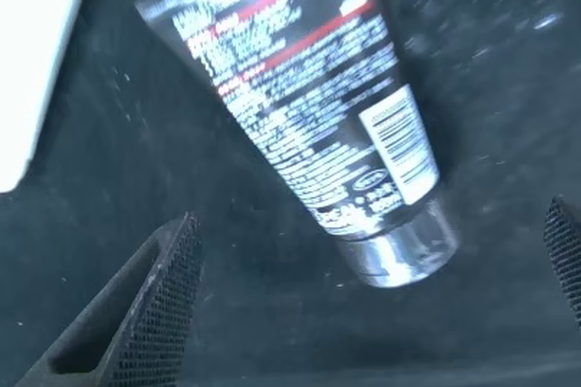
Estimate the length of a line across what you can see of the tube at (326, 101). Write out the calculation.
Real size ≈ 5.6 cm
Edges: (263, 155), (393, 46)
Size in pixels = √((393 - 263)² + (155 - 46)²) = 170 px
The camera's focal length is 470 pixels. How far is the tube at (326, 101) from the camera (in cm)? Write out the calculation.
Distance = focal length × real size / size in pixels = 470 × 5.6 / 170 = 15.5 cm
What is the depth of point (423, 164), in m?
0.162
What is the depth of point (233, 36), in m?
0.146
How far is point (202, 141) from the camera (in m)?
0.178
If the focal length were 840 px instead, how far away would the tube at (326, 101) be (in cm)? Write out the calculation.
Distance = focal length × real size / size in pixels = 840 × 5.6 / 170 = 27.7 cm
